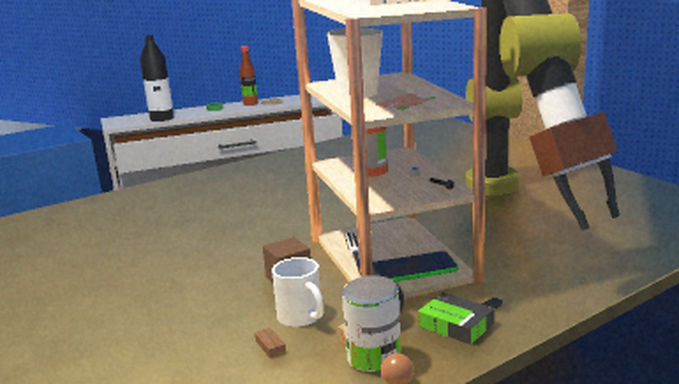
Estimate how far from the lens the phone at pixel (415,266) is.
122 centimetres.

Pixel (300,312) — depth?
110 centimetres.

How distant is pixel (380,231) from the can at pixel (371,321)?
44 centimetres.

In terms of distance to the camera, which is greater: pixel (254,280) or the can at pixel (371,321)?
Pixel (254,280).

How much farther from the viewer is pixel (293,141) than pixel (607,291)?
177 centimetres.

